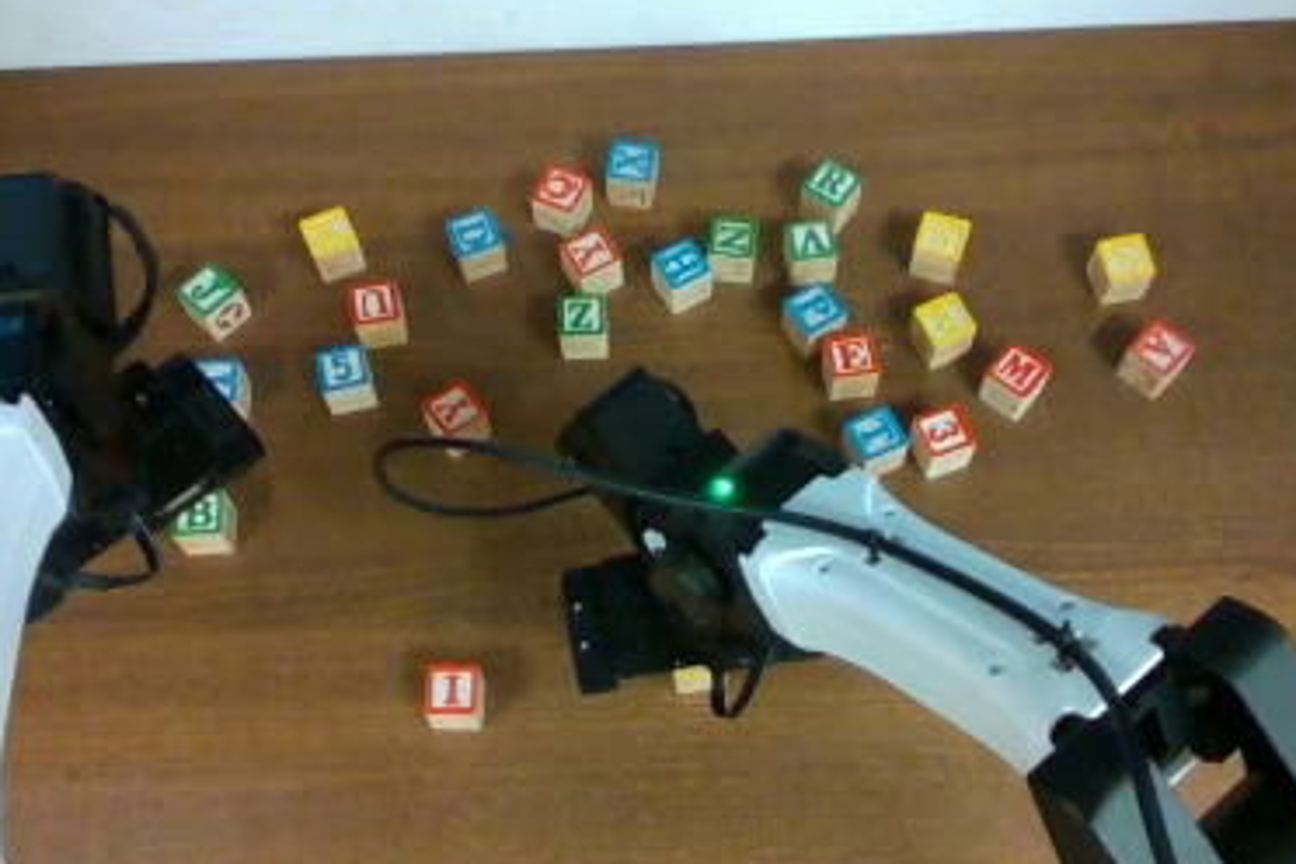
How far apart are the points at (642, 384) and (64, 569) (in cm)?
27.9
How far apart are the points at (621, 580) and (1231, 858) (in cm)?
38.4
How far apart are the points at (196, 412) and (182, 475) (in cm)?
4.2
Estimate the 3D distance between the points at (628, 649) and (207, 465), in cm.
22.6
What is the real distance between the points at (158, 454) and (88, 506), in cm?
6.3
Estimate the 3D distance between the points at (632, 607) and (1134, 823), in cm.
38.2
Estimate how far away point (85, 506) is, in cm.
68.9
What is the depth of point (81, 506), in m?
0.687
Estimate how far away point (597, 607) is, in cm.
83.5
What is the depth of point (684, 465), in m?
0.711
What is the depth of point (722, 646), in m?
0.791
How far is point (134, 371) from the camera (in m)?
0.754
